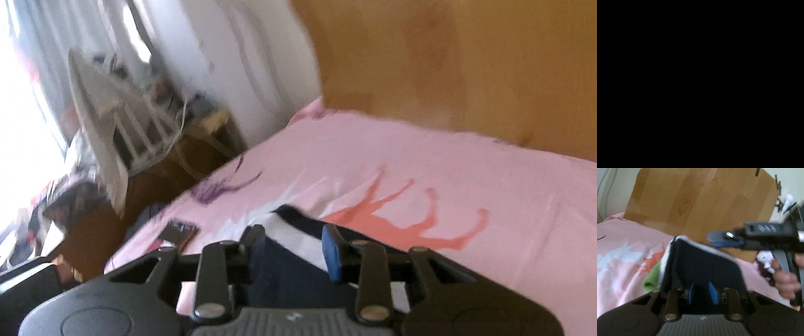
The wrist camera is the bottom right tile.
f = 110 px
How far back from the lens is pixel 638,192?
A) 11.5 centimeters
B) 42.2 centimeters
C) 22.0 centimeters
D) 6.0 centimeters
B
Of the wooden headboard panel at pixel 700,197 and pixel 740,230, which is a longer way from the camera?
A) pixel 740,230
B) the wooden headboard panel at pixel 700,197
B
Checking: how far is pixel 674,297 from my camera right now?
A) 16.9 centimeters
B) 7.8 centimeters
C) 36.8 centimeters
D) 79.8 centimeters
B
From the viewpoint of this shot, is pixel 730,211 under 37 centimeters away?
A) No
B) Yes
A
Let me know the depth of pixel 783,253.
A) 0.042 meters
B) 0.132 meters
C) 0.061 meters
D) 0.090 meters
B
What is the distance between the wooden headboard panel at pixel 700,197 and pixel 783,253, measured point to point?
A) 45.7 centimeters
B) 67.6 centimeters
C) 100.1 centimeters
A
